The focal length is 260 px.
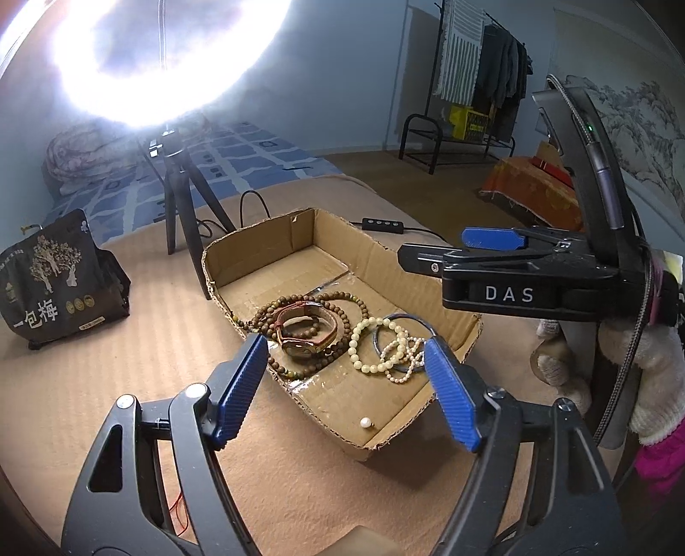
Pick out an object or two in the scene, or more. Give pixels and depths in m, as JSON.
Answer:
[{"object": "shallow brown cardboard box", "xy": [300, 240], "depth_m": 0.362}]

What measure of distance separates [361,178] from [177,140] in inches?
52.91

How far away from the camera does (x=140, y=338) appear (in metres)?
0.231

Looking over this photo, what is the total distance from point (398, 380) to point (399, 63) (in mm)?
2178

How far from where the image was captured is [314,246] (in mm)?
376

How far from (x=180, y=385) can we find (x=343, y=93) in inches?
74.01

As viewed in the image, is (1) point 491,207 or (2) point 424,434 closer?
(2) point 424,434

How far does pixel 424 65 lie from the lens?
1643 millimetres

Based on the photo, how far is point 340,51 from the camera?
1286 mm

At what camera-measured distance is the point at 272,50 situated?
3.547 feet

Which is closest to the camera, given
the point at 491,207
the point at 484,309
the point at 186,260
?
the point at 484,309

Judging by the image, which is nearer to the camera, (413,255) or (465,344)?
(413,255)

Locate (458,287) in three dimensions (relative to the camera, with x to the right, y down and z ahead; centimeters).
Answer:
(4.8, 0.7, 10.3)

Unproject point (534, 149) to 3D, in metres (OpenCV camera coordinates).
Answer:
(2.204, -1.389, 2.224)

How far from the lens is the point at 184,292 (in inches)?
11.60

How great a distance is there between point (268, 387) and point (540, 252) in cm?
23.2

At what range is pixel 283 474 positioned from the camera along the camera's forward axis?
16.0cm

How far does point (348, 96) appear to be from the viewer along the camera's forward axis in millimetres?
1556
